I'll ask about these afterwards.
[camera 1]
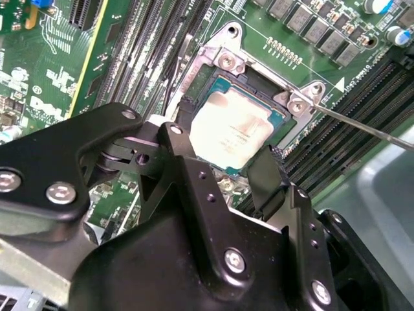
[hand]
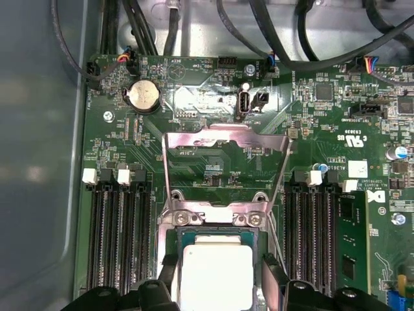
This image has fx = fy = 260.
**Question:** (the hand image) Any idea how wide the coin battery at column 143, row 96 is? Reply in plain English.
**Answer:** Close to 0.8 in.

